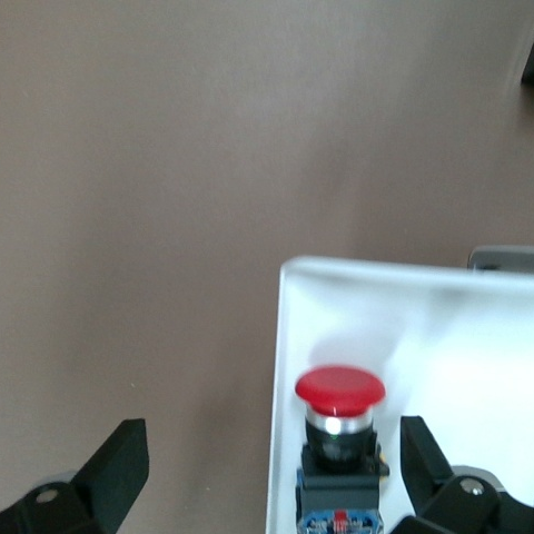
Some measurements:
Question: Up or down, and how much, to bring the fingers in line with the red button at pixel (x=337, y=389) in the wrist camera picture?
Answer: 8 mm up

